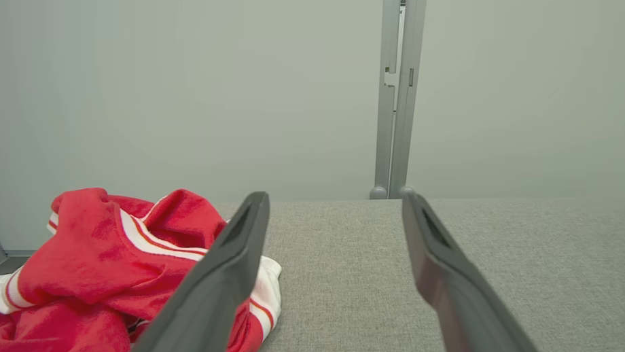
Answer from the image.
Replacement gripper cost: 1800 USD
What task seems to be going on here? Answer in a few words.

Handling or folding a garment

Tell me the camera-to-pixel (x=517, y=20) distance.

61.8 centimetres

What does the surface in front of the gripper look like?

Flat, speckled grey surface

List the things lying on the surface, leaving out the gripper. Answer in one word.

Clothing

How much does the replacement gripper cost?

1800 USD

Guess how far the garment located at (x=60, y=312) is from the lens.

19.5 centimetres

